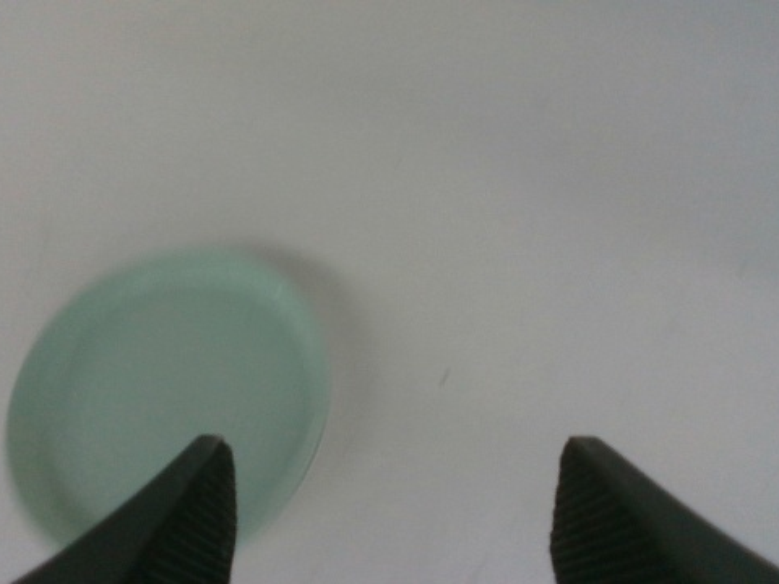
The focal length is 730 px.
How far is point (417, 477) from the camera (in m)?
0.406
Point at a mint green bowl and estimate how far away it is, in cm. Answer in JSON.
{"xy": [177, 356], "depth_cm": 45.3}
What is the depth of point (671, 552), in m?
0.081
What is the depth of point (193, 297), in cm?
47.0
